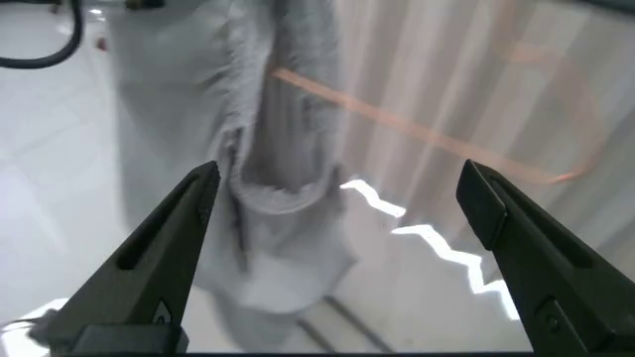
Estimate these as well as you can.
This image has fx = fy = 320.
What's the depth to the spot at pixel (378, 311)? A rough figure will do. Write numbers in words.
one hundred twenty-one centimetres
What's the depth to the spot at pixel (106, 197)? A rough figure will do. Write numbers in words.
one hundred fifty centimetres
What's the depth to the spot at pixel (567, 211)? A rough figure will do. Write numbers in words.
one hundred three centimetres
What's the depth to the spot at pixel (15, 156)? A rough figure will do. Write numbers in words.
one hundred sixty-one centimetres
What's the depth to the spot at pixel (540, 158)? A rough figure will do. Write numbers in words.
one hundred three centimetres
What's the depth to the spot at pixel (591, 108)? A rough figure will do. Write numbers in words.
eighty-eight centimetres
Find out if the spot at pixel (408, 63) is farther than 60 centimetres from the camera
(Y/N)
Y
How distant is the spot at pixel (15, 156) from the spot at pixel (378, 311)? A rough figure will do. Write numbers in words.
one hundred ninety-three centimetres
